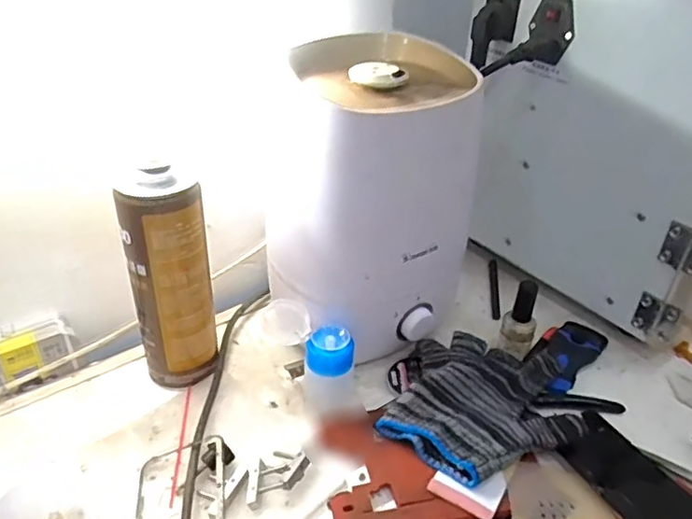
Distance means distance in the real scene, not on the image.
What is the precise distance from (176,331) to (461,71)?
1.086 ft

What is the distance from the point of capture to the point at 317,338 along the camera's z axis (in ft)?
1.615

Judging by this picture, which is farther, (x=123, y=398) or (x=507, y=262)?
(x=507, y=262)

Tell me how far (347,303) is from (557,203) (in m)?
0.258

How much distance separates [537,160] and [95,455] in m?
0.491

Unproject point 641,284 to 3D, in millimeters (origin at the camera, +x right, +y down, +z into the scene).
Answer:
(276, 23, 553)

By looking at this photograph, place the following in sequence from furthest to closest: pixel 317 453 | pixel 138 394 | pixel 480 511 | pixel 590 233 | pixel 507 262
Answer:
pixel 507 262
pixel 590 233
pixel 138 394
pixel 317 453
pixel 480 511

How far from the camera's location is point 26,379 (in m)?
0.519

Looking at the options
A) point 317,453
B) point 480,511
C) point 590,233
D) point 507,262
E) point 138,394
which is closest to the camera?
point 480,511

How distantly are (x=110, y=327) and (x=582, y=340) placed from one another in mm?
462

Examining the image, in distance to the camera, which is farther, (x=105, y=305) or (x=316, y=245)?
(x=105, y=305)

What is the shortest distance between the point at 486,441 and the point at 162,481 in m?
0.253

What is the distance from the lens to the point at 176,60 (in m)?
0.510

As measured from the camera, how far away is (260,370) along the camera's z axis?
0.560m

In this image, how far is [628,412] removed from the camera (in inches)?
20.72

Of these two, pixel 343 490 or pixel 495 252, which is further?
pixel 495 252

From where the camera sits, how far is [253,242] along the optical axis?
2.015ft

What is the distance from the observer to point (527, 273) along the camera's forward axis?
67.0 centimetres

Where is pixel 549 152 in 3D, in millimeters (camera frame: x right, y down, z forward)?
(205, -108, 596)

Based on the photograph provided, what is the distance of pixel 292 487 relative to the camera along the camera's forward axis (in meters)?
0.447

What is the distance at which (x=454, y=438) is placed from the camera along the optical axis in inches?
18.48

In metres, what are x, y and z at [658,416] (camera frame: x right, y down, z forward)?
(0.280, 0.141, 0.530)

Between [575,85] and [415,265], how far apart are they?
229mm
